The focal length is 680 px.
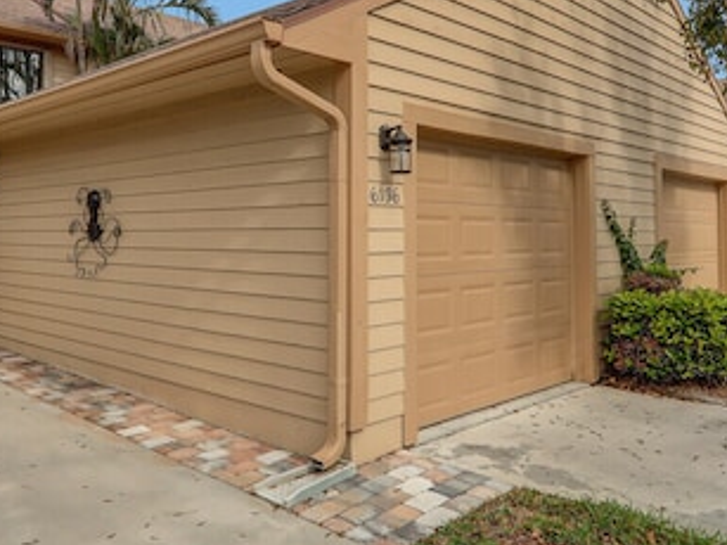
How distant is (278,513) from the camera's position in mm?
3637

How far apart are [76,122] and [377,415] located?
3979 mm

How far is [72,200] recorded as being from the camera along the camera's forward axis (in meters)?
6.46

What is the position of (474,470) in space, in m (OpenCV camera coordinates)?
(0.63, 1.15, 4.31)

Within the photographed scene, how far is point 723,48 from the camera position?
6355 mm

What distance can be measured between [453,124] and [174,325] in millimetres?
2611

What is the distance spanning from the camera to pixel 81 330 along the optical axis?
6.38 metres

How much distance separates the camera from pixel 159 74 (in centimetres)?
431

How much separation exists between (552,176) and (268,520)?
13.5ft

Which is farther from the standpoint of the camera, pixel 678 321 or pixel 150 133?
pixel 678 321

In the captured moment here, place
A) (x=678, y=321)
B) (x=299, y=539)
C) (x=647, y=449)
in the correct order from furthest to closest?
(x=678, y=321)
(x=647, y=449)
(x=299, y=539)

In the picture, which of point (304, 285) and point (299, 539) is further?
point (304, 285)

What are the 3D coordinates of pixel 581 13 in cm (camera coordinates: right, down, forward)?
(203, -247, 650)

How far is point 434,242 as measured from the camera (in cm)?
491

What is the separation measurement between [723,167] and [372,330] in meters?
7.06

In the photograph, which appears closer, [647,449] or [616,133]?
[647,449]

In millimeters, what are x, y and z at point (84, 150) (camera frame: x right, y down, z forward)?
(-2696, -1172, 6226)

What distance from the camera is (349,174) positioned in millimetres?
3966

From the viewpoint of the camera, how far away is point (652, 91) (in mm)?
7677

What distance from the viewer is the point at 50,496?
370cm

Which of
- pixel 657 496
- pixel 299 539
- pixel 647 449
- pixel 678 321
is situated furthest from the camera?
pixel 678 321

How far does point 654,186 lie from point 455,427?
4.10 m

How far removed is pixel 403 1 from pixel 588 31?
298 centimetres
